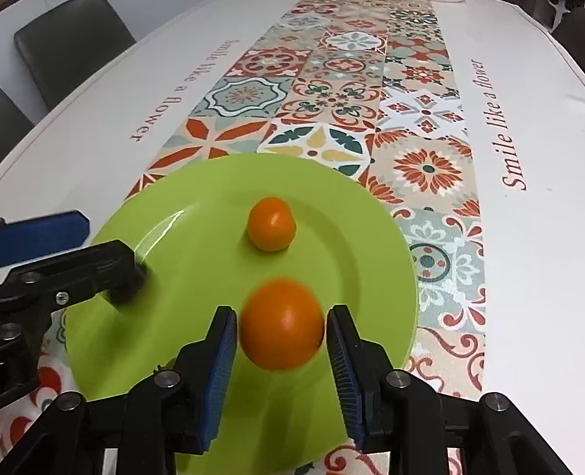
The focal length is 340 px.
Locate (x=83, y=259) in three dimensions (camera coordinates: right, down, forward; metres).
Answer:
(-0.078, 0.009, 0.109)

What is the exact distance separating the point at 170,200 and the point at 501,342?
0.809 ft

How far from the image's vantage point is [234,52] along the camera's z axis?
439mm

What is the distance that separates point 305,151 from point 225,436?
0.226 metres

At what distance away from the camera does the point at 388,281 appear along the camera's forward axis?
0.605ft

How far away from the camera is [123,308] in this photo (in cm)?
19.8

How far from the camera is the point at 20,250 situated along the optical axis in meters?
0.114

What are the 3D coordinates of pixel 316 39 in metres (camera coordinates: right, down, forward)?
(0.038, -0.297, 0.447)

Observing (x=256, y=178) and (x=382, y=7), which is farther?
(x=382, y=7)

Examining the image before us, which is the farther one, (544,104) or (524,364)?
(544,104)

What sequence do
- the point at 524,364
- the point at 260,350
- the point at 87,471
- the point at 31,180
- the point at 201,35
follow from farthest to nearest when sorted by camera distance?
the point at 201,35 → the point at 31,180 → the point at 524,364 → the point at 260,350 → the point at 87,471

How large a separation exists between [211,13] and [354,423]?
2.599 feet

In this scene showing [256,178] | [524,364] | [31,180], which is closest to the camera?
[524,364]

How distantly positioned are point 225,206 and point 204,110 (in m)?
0.161

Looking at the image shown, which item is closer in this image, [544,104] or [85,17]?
[544,104]

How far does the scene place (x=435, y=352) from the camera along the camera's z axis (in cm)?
17.3

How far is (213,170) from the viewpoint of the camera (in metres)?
0.249

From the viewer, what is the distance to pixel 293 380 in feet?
0.542

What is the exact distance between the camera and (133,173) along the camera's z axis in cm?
29.1

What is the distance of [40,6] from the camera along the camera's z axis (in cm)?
62.7

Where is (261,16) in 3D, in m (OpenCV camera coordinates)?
(-0.058, -0.427, 0.553)

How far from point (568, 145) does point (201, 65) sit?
0.483 meters

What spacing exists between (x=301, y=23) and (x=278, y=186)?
42.3 centimetres
